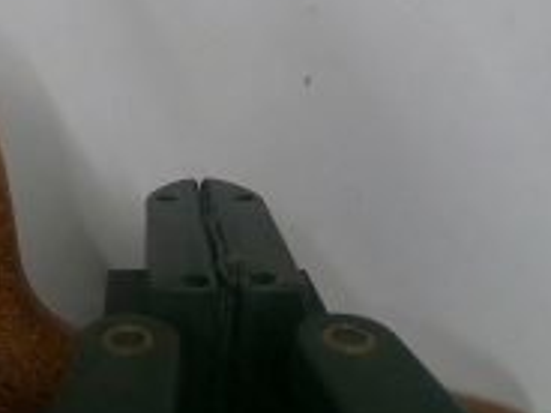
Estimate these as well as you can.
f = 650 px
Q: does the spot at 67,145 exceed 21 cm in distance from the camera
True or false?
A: False
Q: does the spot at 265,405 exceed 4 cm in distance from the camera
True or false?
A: True
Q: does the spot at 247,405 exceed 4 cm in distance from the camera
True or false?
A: True
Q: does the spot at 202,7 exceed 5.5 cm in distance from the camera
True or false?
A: True
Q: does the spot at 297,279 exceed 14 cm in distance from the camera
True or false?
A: False
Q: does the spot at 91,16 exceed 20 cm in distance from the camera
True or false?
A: False
